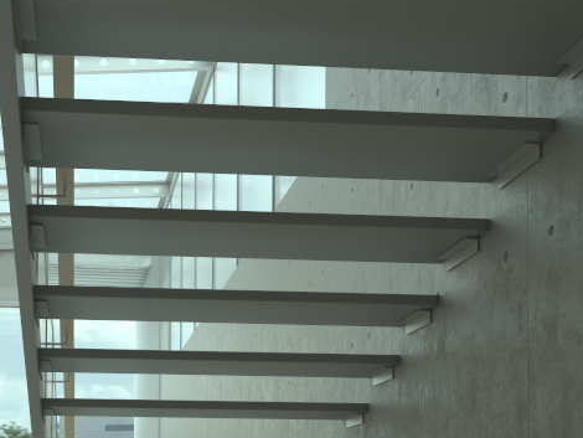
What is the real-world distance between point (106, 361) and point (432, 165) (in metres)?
1.64

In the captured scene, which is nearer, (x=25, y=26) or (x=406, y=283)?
(x=25, y=26)

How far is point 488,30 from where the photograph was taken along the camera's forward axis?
2981 millimetres

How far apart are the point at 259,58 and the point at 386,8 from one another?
16.3 inches

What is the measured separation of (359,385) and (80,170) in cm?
1115

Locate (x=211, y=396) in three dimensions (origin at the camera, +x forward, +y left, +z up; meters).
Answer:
(10.57, 0.79, -1.76)

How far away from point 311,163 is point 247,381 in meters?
5.15

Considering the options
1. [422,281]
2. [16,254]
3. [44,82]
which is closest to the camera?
[16,254]

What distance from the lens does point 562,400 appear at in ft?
9.88

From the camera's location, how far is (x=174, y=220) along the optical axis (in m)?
3.47

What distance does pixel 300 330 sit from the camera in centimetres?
650

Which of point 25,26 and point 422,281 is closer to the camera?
point 25,26

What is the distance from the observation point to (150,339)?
57.8 ft

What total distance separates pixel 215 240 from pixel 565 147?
46.4 inches

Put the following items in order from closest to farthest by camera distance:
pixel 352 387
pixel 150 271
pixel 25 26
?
pixel 25 26
pixel 352 387
pixel 150 271

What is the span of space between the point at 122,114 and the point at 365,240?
1095mm

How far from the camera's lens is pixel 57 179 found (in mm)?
4676

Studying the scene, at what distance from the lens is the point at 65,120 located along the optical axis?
304 centimetres

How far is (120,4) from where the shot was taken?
276cm

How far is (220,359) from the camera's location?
436 cm

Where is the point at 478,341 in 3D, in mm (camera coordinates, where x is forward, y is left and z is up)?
(3666, -631, -420)

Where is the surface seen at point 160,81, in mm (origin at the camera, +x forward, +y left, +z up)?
(12515, 1499, 1514)
